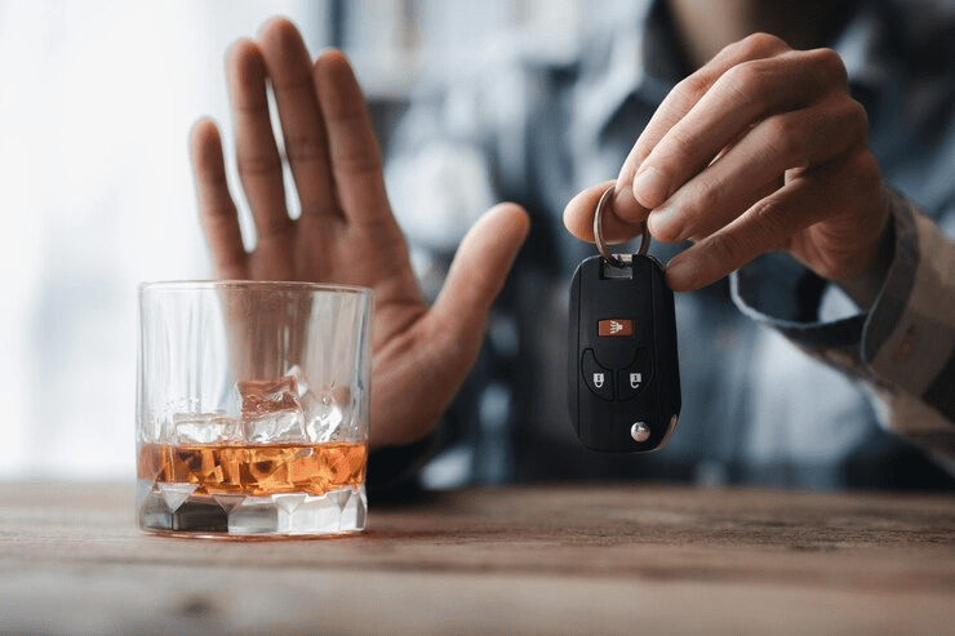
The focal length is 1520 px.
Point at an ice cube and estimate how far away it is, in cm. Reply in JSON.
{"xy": [203, 428], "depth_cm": 53.0}
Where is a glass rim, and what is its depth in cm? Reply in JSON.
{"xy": [251, 284], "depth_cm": 53.0}
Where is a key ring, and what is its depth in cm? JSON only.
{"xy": [602, 234], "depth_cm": 58.9}
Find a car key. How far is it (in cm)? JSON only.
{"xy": [622, 348], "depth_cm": 57.4}
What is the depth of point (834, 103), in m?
0.639
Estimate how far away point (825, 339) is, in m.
0.773
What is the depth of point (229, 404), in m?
0.531
